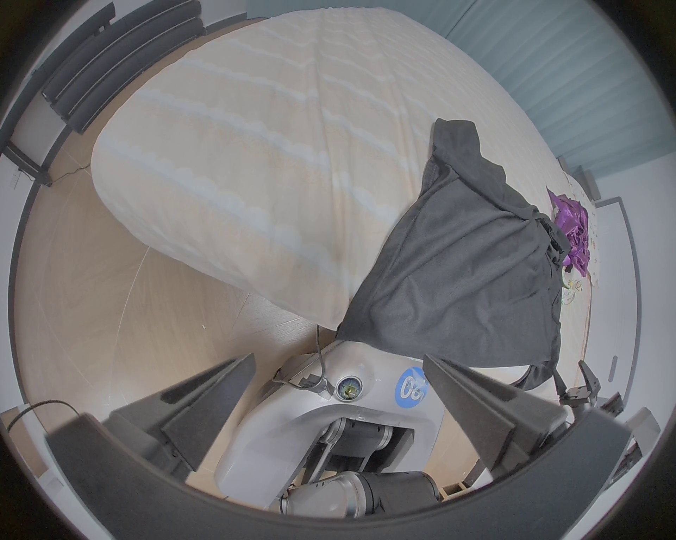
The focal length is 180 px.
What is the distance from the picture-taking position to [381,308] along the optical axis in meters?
0.156

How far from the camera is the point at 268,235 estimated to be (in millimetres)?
141

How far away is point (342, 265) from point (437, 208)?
0.117 m

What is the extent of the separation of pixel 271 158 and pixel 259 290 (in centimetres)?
12.2

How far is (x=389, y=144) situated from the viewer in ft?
0.579

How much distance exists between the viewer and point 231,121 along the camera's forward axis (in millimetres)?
134

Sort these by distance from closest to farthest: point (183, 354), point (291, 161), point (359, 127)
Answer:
1. point (291, 161)
2. point (359, 127)
3. point (183, 354)

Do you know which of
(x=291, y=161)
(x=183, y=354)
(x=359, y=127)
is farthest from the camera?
(x=183, y=354)

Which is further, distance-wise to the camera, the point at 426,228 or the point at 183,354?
the point at 183,354

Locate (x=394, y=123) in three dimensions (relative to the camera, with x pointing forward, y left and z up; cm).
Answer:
(18.2, -7.0, 18.0)

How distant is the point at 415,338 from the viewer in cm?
16.5

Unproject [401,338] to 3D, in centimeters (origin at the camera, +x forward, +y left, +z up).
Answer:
(16.3, -6.2, -6.6)

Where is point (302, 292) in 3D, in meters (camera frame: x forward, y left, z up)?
(0.157, 0.030, -0.020)

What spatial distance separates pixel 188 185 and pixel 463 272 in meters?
0.279

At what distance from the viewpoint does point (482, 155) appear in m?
0.230

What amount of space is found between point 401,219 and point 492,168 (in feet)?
0.764

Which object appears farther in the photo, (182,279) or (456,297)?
(182,279)

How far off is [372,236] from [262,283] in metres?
0.106

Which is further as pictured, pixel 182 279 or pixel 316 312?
pixel 182 279

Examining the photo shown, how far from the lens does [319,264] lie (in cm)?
15.0

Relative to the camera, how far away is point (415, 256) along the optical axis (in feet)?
0.517

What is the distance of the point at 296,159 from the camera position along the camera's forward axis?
14.7 centimetres

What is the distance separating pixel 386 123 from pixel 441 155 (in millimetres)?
77
